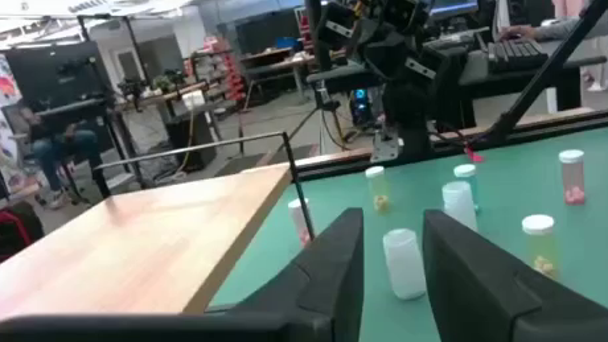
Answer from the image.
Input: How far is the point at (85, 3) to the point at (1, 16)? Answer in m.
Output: ~0.76 m
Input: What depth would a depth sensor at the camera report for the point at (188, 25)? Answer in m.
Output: ~4.77 m
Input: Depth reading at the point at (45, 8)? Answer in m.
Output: ~4.57 m
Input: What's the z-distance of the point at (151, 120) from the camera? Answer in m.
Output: ~4.59 m
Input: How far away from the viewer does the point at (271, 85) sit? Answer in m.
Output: ~4.88 m
